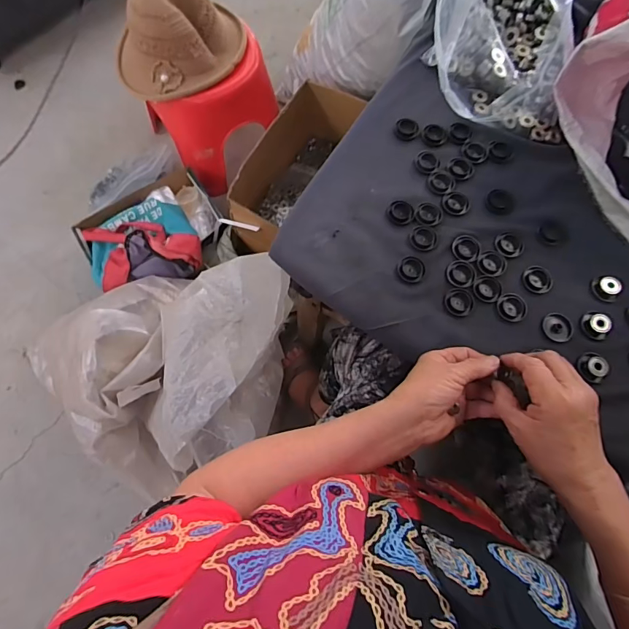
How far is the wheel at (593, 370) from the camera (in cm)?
46.0
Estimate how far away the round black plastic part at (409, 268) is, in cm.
49.7
